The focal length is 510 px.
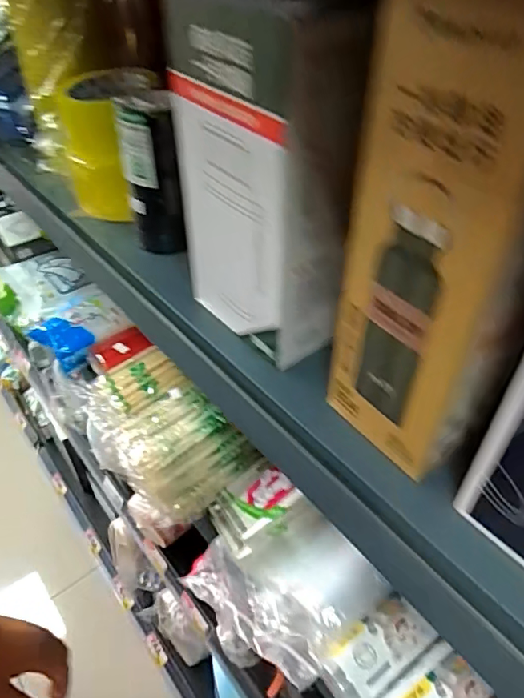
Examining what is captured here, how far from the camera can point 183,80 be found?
304mm

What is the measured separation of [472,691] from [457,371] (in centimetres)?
31.2

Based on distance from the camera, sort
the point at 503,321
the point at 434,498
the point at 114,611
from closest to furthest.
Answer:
the point at 503,321
the point at 434,498
the point at 114,611

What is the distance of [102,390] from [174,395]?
0.097m

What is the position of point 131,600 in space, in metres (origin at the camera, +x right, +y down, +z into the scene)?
(-0.296, 0.570, 1.155)

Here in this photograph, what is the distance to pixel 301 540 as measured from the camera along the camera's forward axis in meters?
0.528

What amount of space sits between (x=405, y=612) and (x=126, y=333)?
501 millimetres

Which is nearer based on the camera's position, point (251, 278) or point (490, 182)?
point (490, 182)

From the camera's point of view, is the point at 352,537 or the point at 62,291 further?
the point at 62,291

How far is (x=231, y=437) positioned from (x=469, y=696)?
1.065 ft

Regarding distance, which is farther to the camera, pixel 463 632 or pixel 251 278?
pixel 251 278

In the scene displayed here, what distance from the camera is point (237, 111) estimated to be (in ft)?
0.902

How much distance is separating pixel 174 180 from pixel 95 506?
42.52 inches

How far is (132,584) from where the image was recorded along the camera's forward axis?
3.624 ft

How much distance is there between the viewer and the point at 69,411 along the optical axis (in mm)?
1028

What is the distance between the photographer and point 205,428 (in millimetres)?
590

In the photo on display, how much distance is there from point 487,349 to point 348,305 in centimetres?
7.6

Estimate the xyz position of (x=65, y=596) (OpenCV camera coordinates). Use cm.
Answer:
(-51.2, 64.6, 132.9)

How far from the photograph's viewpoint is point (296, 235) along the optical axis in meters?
0.308

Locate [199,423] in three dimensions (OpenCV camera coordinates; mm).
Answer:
(-72, 86, 591)

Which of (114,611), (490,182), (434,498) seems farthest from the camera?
(114,611)

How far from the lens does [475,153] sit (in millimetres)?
191

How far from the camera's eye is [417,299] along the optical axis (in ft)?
0.813
